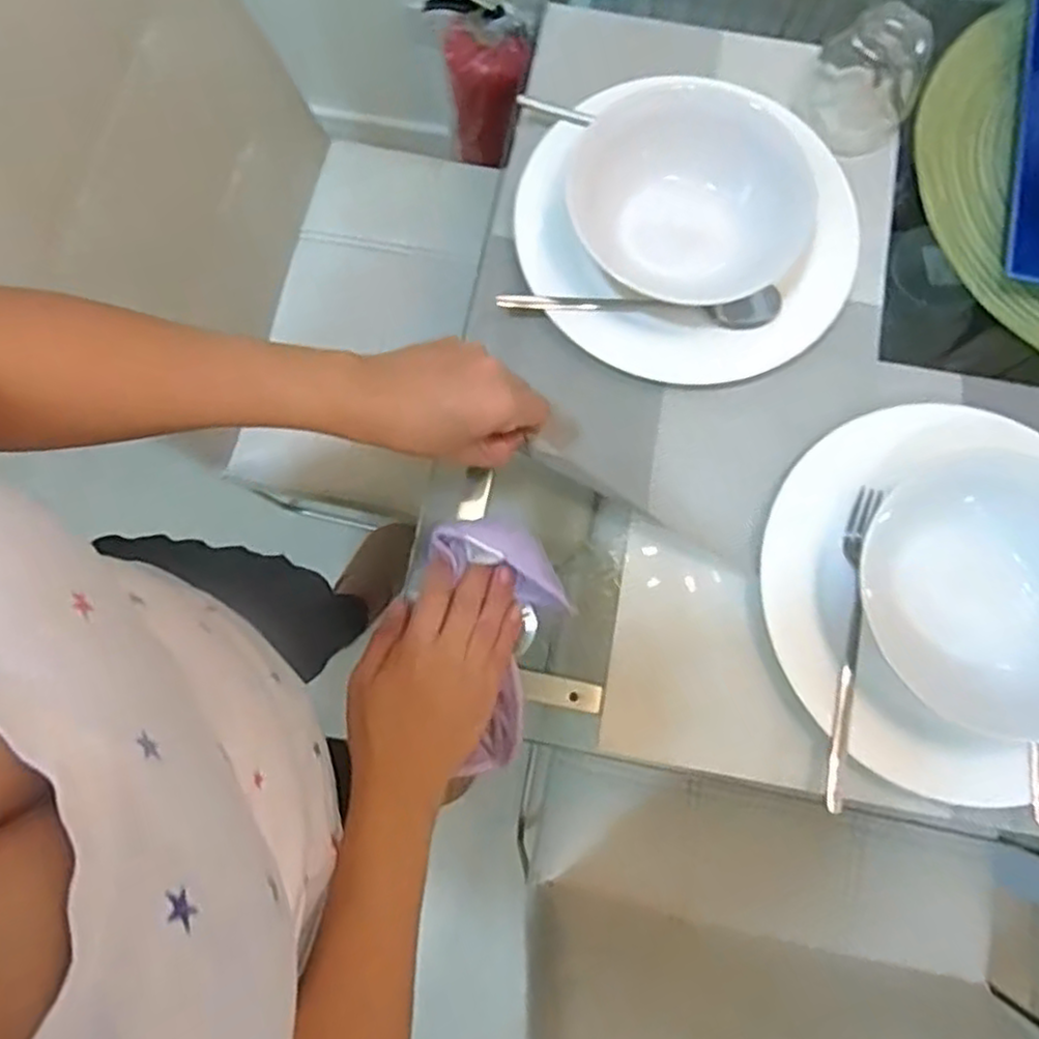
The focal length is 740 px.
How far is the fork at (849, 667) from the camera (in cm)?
47.4
